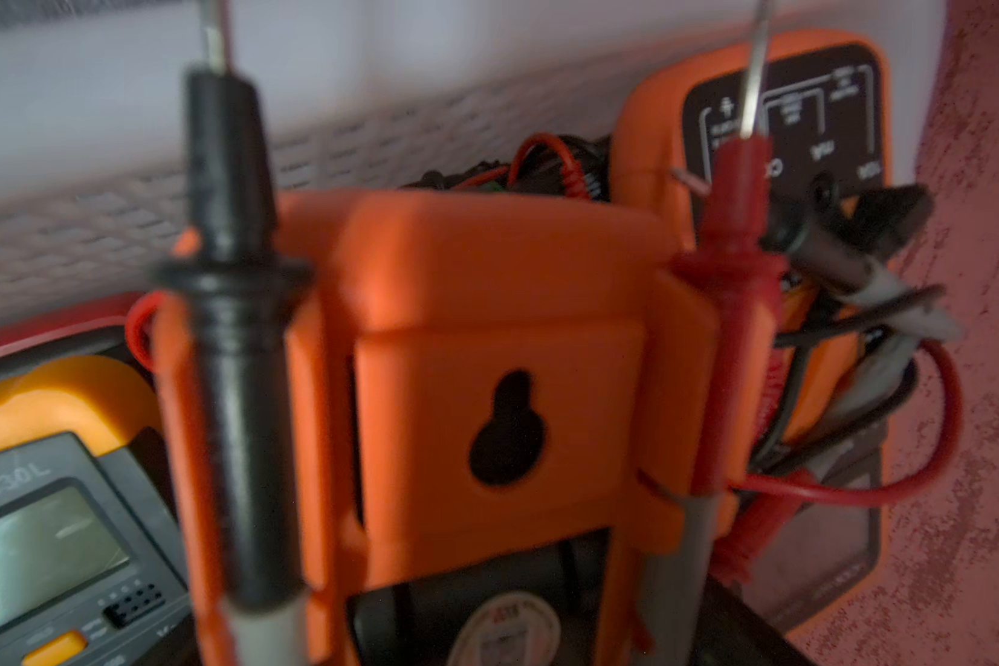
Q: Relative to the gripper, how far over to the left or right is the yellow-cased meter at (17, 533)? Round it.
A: 4 inches left
